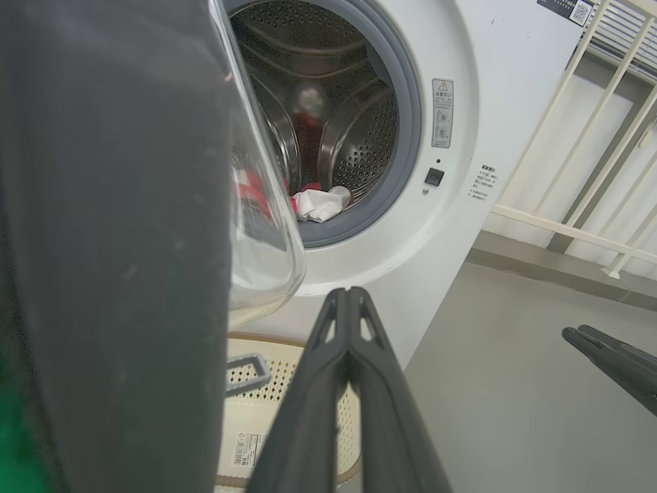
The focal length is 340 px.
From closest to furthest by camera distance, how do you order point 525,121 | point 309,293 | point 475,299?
point 525,121 < point 309,293 < point 475,299

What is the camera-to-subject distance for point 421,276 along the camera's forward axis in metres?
0.491

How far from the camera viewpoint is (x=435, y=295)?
491 mm

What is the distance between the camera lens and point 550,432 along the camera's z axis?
28.73 inches

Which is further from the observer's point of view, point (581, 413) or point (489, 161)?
point (581, 413)

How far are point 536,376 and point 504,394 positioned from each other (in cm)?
18.0

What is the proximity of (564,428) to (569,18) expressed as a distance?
88.8 centimetres

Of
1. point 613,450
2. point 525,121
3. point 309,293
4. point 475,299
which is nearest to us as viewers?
point 525,121

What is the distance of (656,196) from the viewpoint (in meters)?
1.241

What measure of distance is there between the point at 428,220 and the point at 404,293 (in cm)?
12.0

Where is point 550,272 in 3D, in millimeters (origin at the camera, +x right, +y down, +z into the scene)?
(948, 109, 1334)

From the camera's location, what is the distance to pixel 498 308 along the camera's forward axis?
3.694 feet

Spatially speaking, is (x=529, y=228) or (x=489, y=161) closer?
(x=489, y=161)

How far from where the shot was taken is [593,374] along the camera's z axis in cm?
97.2

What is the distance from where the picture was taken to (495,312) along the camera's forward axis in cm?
110.2

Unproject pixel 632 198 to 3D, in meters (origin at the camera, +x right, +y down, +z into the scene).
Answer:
(1.270, -0.203, 1.265)

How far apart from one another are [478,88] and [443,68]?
46 mm

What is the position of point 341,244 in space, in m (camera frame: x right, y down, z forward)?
(0.021, -0.003, 0.501)

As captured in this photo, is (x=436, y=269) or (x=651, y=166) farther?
(x=651, y=166)

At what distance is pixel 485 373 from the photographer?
0.829 metres

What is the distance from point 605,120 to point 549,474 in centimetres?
123.3

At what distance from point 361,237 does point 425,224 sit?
93 millimetres

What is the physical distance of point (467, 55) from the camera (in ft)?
1.183
